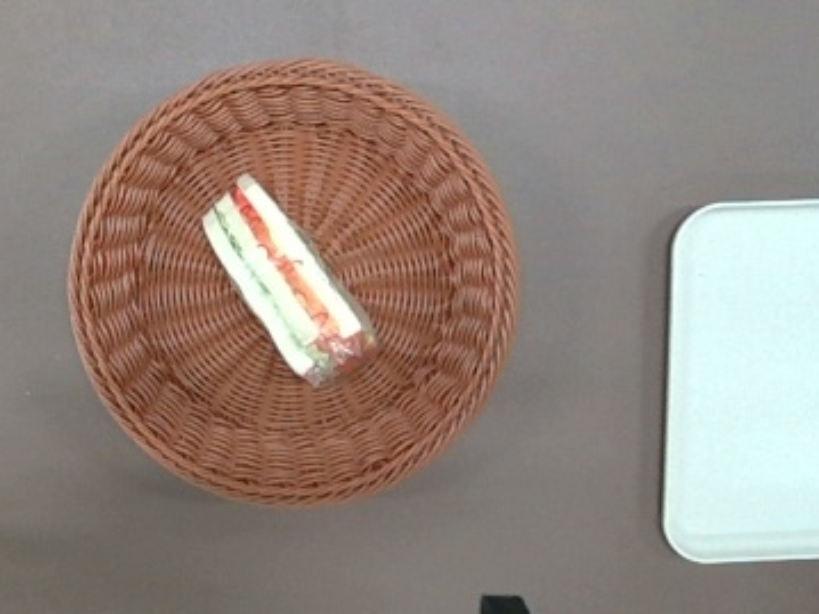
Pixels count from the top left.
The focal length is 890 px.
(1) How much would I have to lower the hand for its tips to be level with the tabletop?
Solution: 477 millimetres
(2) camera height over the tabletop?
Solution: 631 millimetres
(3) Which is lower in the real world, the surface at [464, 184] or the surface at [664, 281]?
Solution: the surface at [664, 281]
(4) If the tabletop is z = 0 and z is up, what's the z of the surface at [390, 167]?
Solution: 15 millimetres
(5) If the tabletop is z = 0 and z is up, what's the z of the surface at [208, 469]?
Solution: 48 millimetres
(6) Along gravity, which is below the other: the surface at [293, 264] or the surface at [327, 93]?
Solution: the surface at [327, 93]
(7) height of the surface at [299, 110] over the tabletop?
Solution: 30 millimetres
